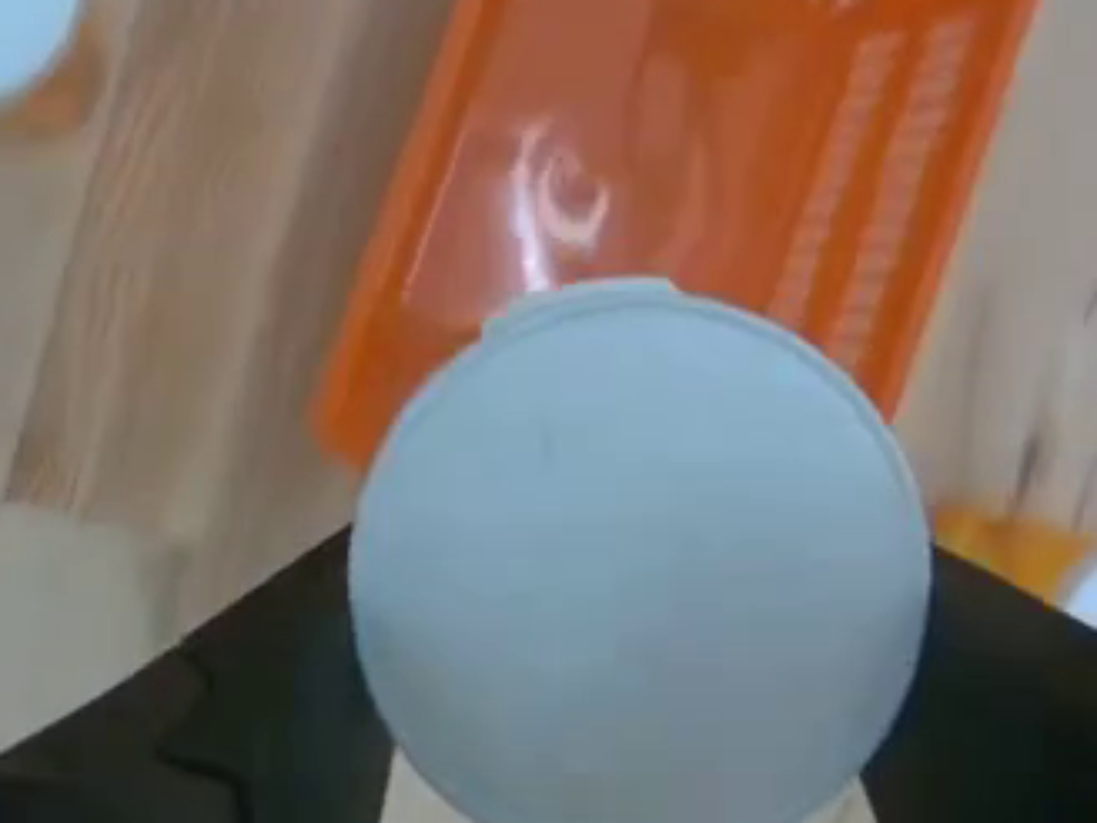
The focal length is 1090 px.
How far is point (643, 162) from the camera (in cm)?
26.8
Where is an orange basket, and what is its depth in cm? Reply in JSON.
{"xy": [727, 61], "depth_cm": 27.0}
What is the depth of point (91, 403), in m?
0.244
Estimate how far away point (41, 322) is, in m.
0.240
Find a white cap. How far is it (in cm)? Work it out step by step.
Location: (647, 540)
Edge pixels: (366, 482), (910, 678)
Span in pixels = √((910 − 366)² + (678 − 482)²) = 578 px
True span ≈ 4.4 cm
Distance = focal length × true span / span in pixels = 1090 × 4.4 / 578 = 8.3 cm
